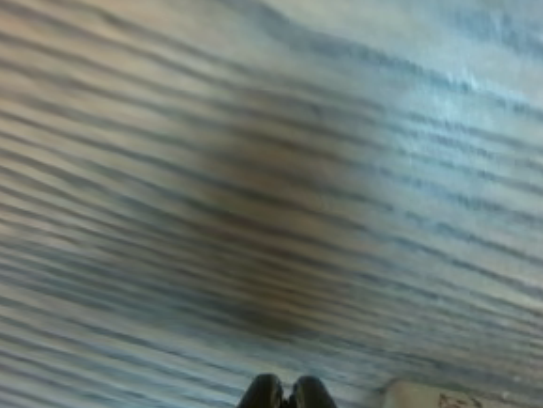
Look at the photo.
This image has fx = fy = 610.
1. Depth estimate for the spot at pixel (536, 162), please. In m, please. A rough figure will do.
about 0.13 metres
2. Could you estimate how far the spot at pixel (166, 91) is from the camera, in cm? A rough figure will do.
about 13 centimetres
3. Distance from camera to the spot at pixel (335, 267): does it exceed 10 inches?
nope
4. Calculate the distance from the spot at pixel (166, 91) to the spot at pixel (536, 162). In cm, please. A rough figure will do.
about 8 centimetres
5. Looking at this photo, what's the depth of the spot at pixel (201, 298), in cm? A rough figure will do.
about 13 centimetres
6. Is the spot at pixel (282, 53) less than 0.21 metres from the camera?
yep
